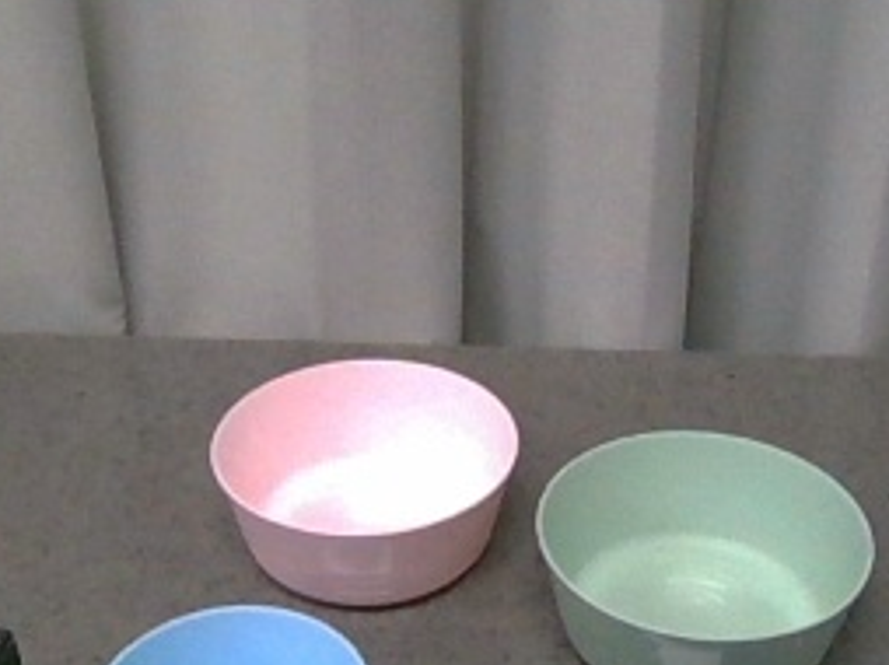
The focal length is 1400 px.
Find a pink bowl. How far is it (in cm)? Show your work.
Position in the image: (358, 470)
Edges: (218, 483), (505, 483)
Span in pixels = 505 - 218 = 287 px
True span ≈ 11.3 cm
Distance = focal length · true span / span in pixels = 1400 · 11.3 / 287 = 55.1 cm
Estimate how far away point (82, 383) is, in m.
0.677
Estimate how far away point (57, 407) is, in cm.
65.8
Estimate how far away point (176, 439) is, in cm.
63.4
